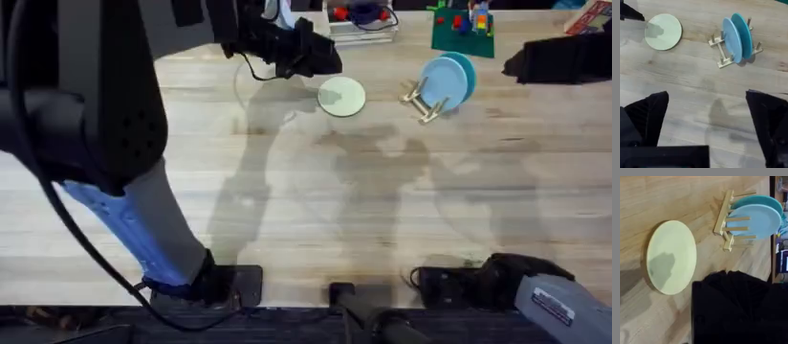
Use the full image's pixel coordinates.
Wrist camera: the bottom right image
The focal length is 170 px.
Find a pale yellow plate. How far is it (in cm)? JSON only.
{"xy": [672, 256], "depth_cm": 26.2}
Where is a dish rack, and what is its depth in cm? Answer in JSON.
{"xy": [727, 219], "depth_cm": 37.5}
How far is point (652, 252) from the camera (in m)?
0.228
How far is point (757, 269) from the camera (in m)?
0.711
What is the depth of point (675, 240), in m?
0.265
